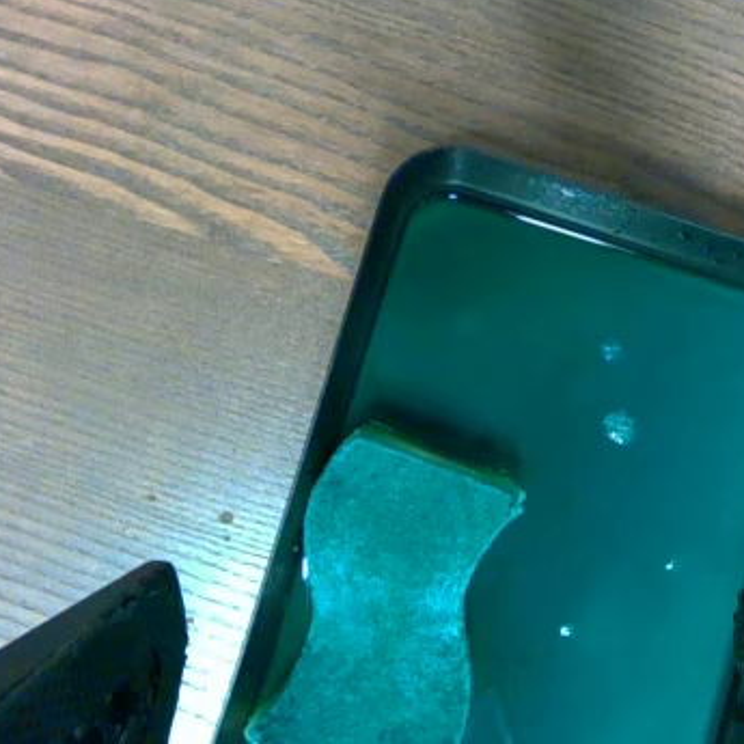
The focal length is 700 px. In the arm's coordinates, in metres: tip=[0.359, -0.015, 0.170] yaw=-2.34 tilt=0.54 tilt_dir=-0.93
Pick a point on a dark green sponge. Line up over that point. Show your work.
Dark green sponge: pixel (406, 516)
Going straight down, the gripper lands at: (416, 486)
Gap right in the image ≈ -0.004 m
Gap up in the image ≈ -0.011 m
Image right, in the arm's axes = (cos(yaw), sin(yaw)) = (cos(-2.34), sin(-2.34)) = (-0.696, -0.718)
Image up, in the arm's axes = (-sin(yaw), cos(yaw)) = (0.718, -0.696)
Move = gap right × image right + gap up × image up = -0.004 × (-0.696, -0.718) + (-0.011) × (0.718, -0.696) = (-0.005, 0.011) m
Target = tip + move = (0.359, -0.015) + (-0.005, 0.011) = (0.354, -0.004) m
Length of the move = √((-0.005)² + 0.011²) = 0.012 m
Lined up before the move (within 0.02 m)? 0.012 < 0.02, so yes
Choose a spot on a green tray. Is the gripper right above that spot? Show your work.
Green tray: pixel (609, 352)
Going straight down, the gripper lands at: (416, 486)
Gap right in the image ≈ 0.077 m
Gap up in the image ≈ 0.050 m
Image right, in the arm's axes = (cos(yaw), sin(yaw)) = (cos(-2.34), sin(-2.34)) = (-0.696, -0.718)
Image up, in the arm's axes = (-sin(yaw), cos(yaw)) = (0.718, -0.696)
Move = gap right × image right + gap up × image up = 0.077 × (-0.696, -0.718) + 0.050 × (0.718, -0.696) = (-0.018, -0.090) m
Target = tip + move = (0.359, -0.015) + (-0.018, -0.090) = (0.341, -0.105) m
Length of the move = √((-0.018)² + (-0.090)²) = 0.092 m
Lined up (within 0.02 m)? 0.092 ≥ 0.02, so no
